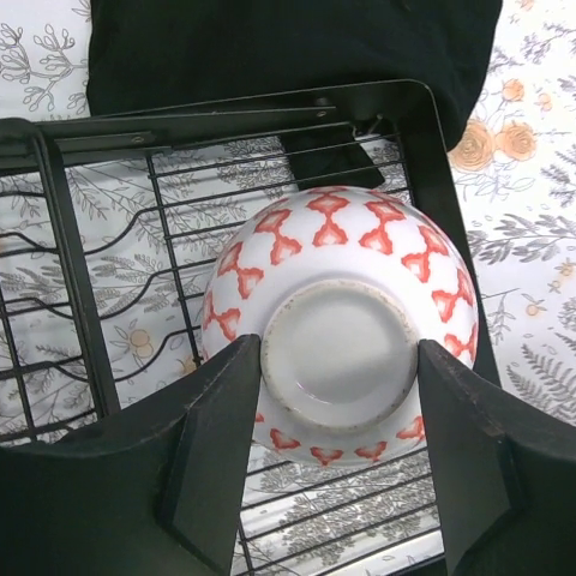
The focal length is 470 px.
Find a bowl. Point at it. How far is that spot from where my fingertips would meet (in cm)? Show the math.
Where the fingertips would meet: at (337, 349), depth ~ 14.9 cm
Bowl: at (340, 275), depth ~ 14.9 cm
Ahead = object depth - fingertip depth = 14.9 - 14.9 = 0.0 cm
Right of the fingertips ~ 0.1 cm
Down from the fingertips ~ -2.3 cm
Distance = sqrt(ahead**2 + right**2 + down**2) = sqrt(0.0**2 + 0.1**2 + (-2.3)**2) = 2.3 cm
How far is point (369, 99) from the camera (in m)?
0.261
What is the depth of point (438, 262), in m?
0.161
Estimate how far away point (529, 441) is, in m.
0.070
